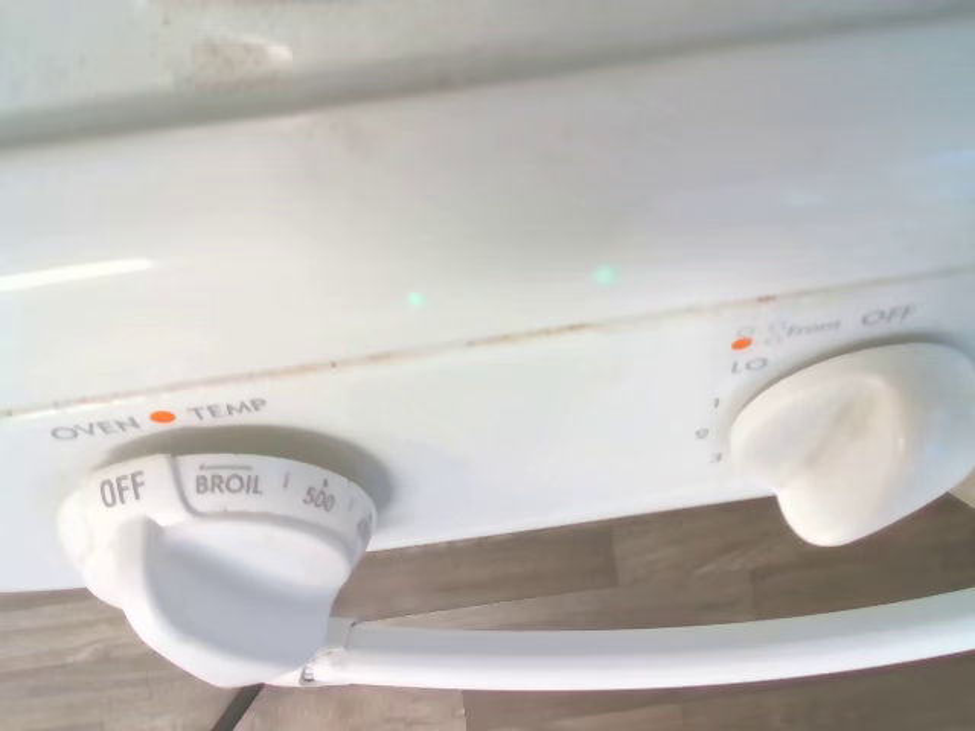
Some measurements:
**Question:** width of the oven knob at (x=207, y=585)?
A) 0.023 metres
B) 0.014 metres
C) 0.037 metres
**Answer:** C

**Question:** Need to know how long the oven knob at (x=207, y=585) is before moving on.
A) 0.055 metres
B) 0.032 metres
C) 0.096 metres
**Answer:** A

